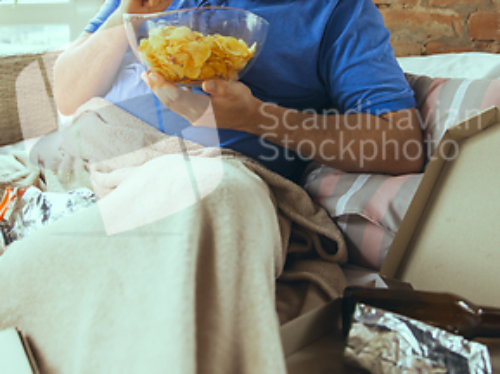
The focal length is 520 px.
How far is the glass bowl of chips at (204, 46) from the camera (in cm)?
81.9
